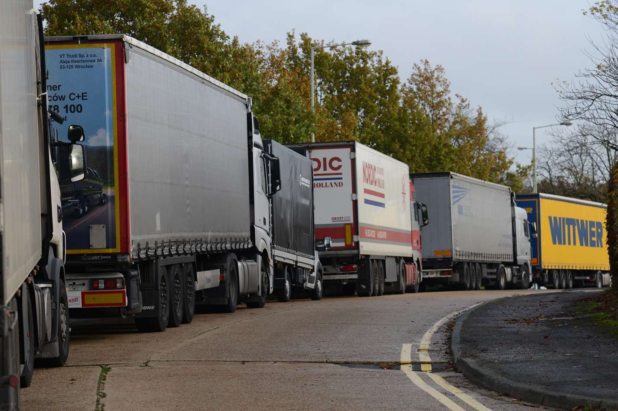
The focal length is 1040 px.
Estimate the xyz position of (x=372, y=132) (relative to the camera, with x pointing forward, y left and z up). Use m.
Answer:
(56.33, -3.42, 3.92)

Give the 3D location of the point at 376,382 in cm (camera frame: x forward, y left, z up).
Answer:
(1044, -67, -177)

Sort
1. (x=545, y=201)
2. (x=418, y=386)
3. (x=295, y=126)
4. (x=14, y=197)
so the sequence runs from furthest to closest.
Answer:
(x=545, y=201), (x=295, y=126), (x=418, y=386), (x=14, y=197)

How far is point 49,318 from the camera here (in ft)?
31.7

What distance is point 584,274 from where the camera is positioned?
178 feet

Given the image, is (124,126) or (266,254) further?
(266,254)

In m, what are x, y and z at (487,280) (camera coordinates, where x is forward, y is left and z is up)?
(43.40, -7.43, -3.13)

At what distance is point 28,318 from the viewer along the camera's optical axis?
27.2 ft

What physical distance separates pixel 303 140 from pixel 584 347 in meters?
28.2

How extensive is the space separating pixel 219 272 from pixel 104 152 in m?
5.72

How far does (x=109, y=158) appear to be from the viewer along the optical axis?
13619mm

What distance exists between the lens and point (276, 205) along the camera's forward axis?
23151 mm

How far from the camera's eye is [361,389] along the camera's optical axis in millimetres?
9920

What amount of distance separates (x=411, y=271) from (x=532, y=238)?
1498 cm

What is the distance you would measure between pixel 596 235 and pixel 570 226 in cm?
510

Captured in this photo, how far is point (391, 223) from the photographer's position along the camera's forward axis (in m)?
32.1

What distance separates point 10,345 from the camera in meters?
5.57

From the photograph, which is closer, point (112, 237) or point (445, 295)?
point (112, 237)

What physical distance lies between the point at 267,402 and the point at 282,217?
14694mm

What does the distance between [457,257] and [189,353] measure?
2588cm

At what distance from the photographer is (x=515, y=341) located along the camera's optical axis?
1349cm

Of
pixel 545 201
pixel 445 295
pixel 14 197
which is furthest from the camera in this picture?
pixel 545 201

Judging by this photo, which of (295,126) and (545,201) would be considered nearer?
(295,126)
